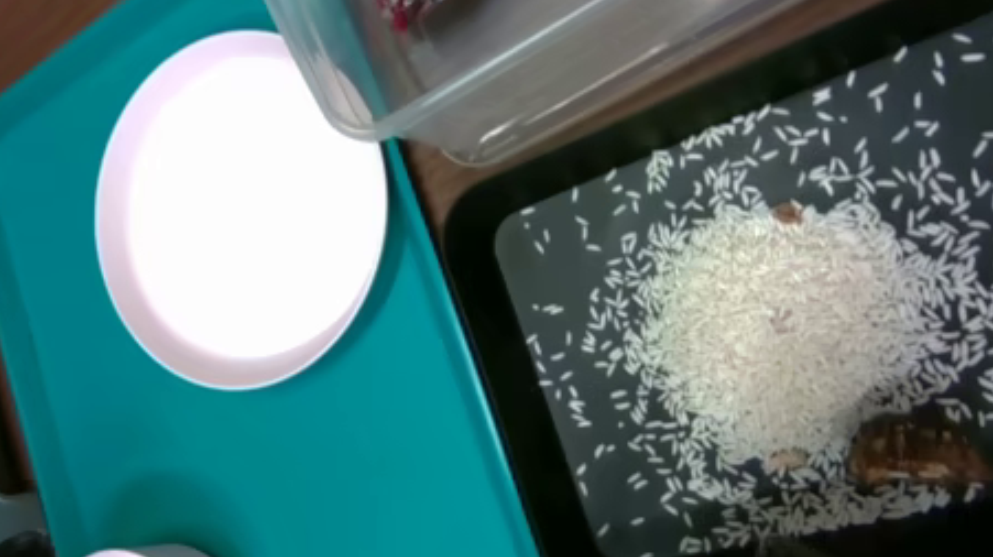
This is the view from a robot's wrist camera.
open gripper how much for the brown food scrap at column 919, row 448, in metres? 0.026 m
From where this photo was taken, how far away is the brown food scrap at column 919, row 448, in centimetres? 25.3 cm
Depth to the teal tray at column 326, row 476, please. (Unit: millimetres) 377 mm
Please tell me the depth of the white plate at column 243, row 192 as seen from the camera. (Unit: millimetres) 391 mm
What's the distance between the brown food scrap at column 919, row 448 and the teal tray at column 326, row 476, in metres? 0.259 m
